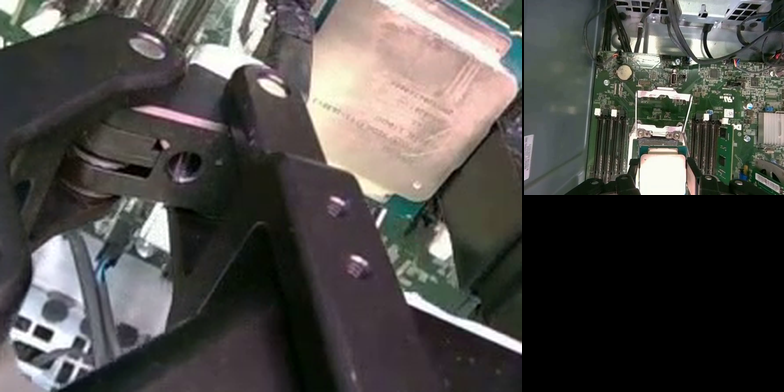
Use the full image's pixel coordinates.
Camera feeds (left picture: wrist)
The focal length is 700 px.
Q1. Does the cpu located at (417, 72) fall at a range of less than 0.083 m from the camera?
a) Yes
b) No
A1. b

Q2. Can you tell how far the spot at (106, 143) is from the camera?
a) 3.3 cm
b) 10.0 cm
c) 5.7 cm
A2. b

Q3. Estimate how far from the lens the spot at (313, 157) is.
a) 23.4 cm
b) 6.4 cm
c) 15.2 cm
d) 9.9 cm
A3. d

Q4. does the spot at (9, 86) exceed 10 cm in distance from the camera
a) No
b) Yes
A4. a

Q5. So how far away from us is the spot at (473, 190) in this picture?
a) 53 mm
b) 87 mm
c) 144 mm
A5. c

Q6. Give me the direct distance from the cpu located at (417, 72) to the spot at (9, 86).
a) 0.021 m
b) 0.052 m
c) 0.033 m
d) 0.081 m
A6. d

